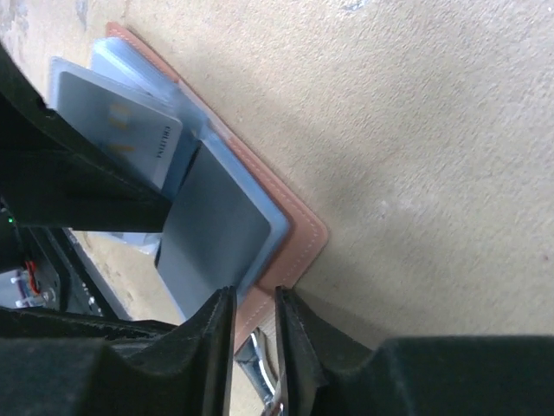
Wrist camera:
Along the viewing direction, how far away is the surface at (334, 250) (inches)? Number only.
5.4
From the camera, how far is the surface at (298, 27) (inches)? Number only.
5.0
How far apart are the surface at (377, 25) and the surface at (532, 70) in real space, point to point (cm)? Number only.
4.2
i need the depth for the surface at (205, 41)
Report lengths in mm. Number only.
158
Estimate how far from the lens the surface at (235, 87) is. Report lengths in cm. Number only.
15.2
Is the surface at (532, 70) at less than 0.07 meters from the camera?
No
